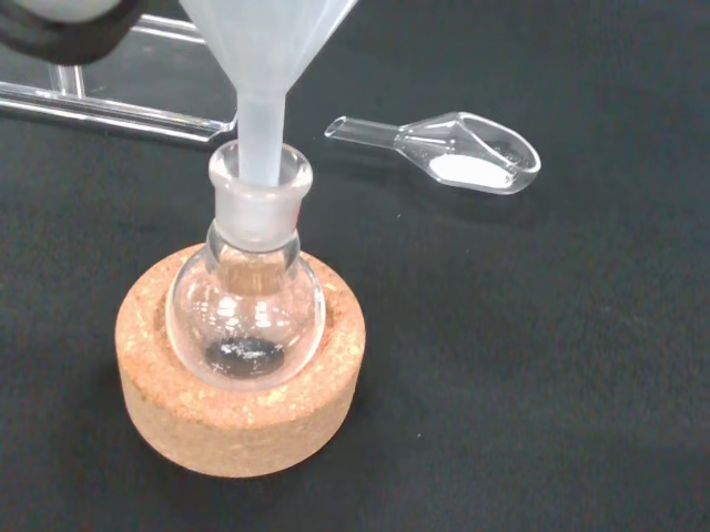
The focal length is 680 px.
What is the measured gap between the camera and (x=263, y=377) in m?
0.199

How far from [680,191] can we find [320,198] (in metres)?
0.196

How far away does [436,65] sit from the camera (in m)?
0.420

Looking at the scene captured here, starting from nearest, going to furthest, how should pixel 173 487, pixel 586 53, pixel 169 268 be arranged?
1. pixel 173 487
2. pixel 169 268
3. pixel 586 53

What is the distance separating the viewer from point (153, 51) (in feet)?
1.219

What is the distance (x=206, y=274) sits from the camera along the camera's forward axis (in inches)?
7.69

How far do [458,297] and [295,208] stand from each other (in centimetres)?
12.1

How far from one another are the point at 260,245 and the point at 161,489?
8.2cm

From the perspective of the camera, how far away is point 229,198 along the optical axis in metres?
0.171

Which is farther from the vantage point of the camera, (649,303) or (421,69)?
(421,69)

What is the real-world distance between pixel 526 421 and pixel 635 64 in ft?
1.057

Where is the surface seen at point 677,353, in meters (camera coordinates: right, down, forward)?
(0.130, 0.035, 0.279)

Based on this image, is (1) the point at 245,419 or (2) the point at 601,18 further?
(2) the point at 601,18

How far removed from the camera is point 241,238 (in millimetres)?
180

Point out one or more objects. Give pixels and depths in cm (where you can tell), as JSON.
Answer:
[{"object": "funnel", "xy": [262, 65]}, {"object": "clear scoop", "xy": [466, 156]}, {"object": "flask", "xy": [247, 309], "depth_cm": 19.4}]

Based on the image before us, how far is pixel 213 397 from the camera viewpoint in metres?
0.195

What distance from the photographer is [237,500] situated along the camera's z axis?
8.07 inches

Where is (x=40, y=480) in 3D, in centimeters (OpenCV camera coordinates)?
(-9.3, 6.3, 20.0)
